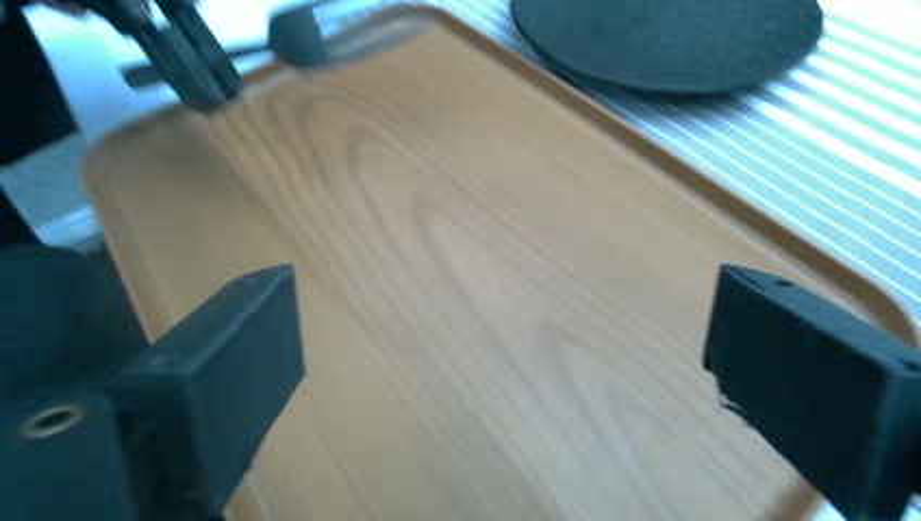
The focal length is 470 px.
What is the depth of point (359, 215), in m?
0.256
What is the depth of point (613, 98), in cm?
30.4
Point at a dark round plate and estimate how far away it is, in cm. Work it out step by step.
Position in the image: (665, 46)
Edge pixels: (533, 46), (813, 46)
Size in pixels = 813 - 533 = 280 px
Real size ≈ 17.6 cm
Distance from the camera = focal length · real size / size in pixels = 470 · 17.6 / 280 = 29.5 cm
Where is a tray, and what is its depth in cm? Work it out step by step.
Position in the image: (507, 244)
Edge pixels: (118, 264), (841, 264)
Size in pixels = 841 - 118 = 723 px
Real size ≈ 34.7 cm
Distance from the camera = focal length · real size / size in pixels = 470 · 34.7 / 723 = 22.6 cm
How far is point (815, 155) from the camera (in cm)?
26.9
